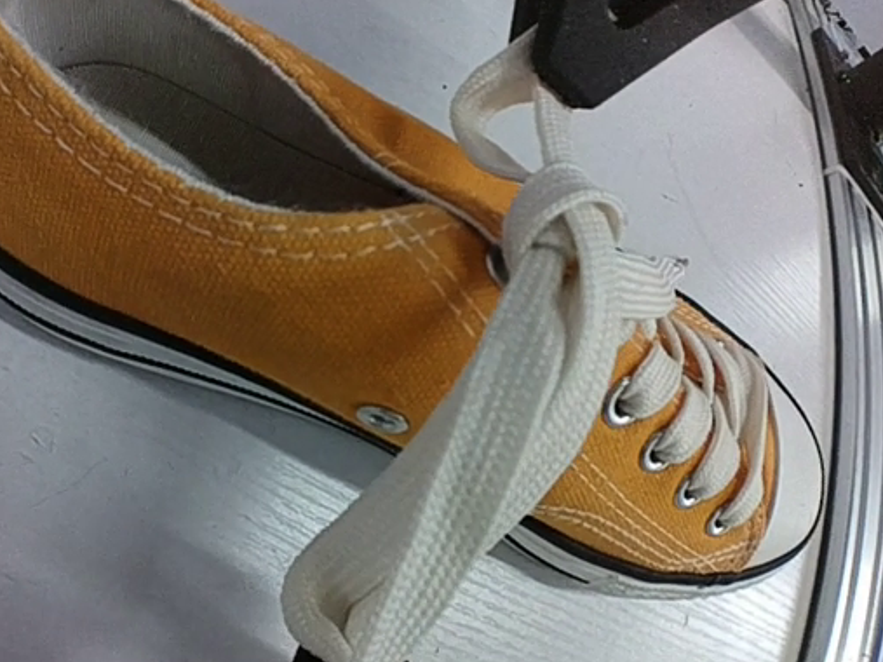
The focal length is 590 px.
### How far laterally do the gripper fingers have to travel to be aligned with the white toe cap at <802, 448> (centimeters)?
Right by 12.7 cm

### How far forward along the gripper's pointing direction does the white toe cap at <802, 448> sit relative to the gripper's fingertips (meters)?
0.042 m

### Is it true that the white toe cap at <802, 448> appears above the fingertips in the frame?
Yes

